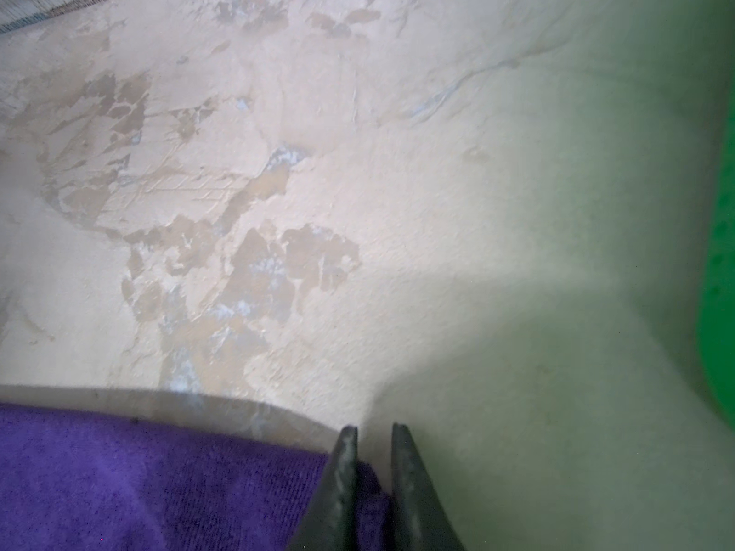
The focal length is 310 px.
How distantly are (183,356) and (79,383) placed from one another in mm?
63

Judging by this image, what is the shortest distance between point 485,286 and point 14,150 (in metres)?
0.341

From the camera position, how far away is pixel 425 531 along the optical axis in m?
0.059

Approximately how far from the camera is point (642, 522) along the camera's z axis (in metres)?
0.077

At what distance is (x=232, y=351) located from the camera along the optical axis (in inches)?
5.07

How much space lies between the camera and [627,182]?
0.097 meters

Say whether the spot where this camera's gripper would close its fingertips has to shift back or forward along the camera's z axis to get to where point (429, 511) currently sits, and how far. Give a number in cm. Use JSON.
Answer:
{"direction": "back", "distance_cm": 3.1}

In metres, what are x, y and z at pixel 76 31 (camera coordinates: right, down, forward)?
(-0.236, -0.186, 0.254)

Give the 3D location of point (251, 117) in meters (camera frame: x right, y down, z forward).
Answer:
(-0.059, -0.076, 0.160)

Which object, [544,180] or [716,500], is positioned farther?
[544,180]

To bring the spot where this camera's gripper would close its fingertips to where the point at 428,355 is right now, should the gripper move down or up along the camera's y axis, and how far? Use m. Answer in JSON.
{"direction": "up", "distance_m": 0.024}

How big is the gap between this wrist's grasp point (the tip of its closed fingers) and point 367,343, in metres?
0.031

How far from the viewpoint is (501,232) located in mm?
105

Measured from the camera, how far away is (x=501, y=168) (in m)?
0.111

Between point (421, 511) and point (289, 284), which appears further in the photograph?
point (289, 284)

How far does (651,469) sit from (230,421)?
5.22 inches

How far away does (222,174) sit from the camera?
15.7 cm

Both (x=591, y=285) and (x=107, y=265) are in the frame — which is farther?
(x=107, y=265)

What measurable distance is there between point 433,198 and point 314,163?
0.057 metres

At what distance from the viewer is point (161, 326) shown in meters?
0.144

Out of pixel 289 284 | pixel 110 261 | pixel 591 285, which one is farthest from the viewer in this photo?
pixel 110 261

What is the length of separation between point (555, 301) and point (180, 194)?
0.576 feet

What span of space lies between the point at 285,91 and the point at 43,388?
18.5 centimetres

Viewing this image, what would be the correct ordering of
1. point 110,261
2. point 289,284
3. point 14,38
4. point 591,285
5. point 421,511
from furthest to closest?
point 14,38, point 110,261, point 289,284, point 591,285, point 421,511

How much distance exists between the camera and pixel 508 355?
9.6 centimetres

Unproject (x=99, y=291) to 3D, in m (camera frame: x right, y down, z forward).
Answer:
(-0.139, 0.008, 0.164)

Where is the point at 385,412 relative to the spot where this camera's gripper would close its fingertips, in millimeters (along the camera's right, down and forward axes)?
(5, -7, 8)
